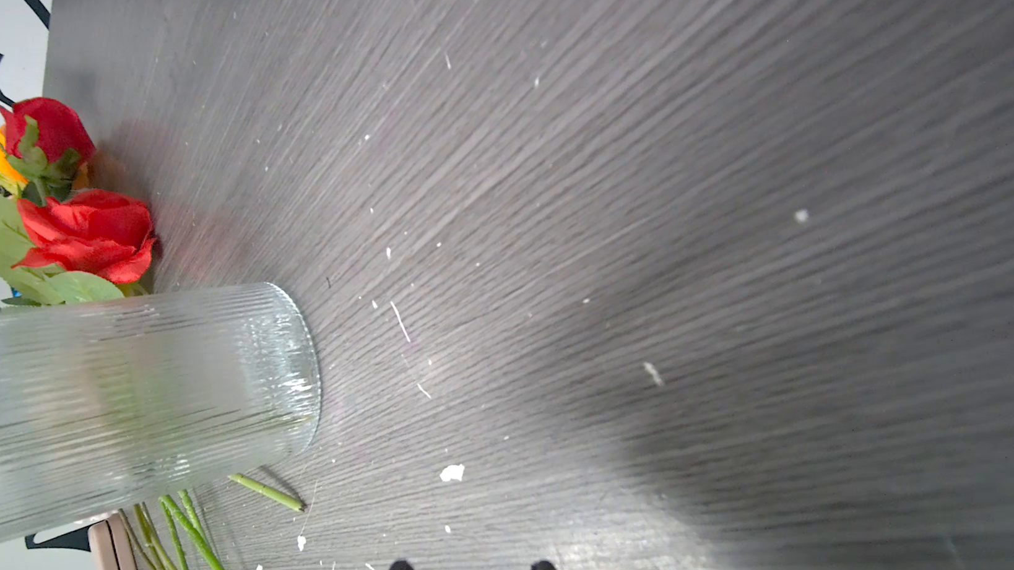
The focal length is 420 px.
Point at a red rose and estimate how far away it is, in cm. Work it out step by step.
Location: (93, 232)
Opposite edges: (77, 270), (91, 190)
Span in the image = sqrt((91 - 77)**2 + (270 - 190)**2) = 81 px
Real span ~ 5.7 cm
Distance = focal length * real span / span in the image = 420 * 5.7 / 81 = 29.6 cm
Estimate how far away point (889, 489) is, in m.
0.078
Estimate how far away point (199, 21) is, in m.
0.221
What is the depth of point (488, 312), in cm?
13.1
